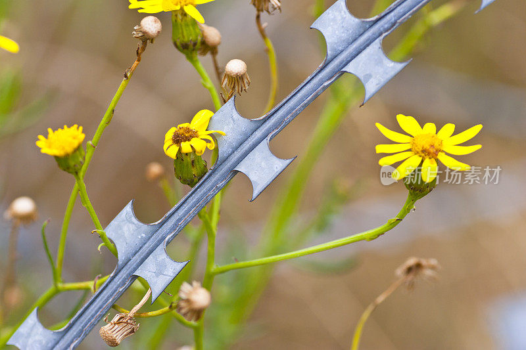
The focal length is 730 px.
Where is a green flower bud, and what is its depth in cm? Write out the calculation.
Location: (185, 32)
Edge pixels: (177, 10), (192, 52)
Apparent size = √((192 - 177)² + (52 - 10)²) = 45 px
Actual size ≈ 1.1 cm
Distance from the camera = focal length · actual size / apparent size = 730 · 1.1 / 45 = 17.8 cm
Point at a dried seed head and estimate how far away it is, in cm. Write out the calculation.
Location: (417, 270)
Edge pixels: (396, 275), (439, 264)
Apparent size = √((439 - 396)² + (275 - 264)²) = 44 px
Actual size ≈ 1.2 cm
Distance from the camera = focal length · actual size / apparent size = 730 · 1.2 / 44 = 19.9 cm
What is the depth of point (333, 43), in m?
0.153
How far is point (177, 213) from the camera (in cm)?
14.9
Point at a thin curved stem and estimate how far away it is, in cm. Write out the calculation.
Location: (89, 159)
Edge pixels: (55, 282), (144, 41)
Apparent size = √((144 - 55)² + (282 - 41)²) = 257 px
Actual size ≈ 5.8 cm
Distance from the camera = focal length · actual size / apparent size = 730 · 5.8 / 257 = 16.5 cm
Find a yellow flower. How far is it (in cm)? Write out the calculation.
Location: (425, 147)
Edge pixels: (376, 148), (481, 146)
Apparent size = √((481 - 376)² + (148 - 146)²) = 105 px
Actual size ≈ 2.4 cm
Distance from the camera = focal length · actual size / apparent size = 730 · 2.4 / 105 = 16.7 cm
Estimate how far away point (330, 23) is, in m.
0.154
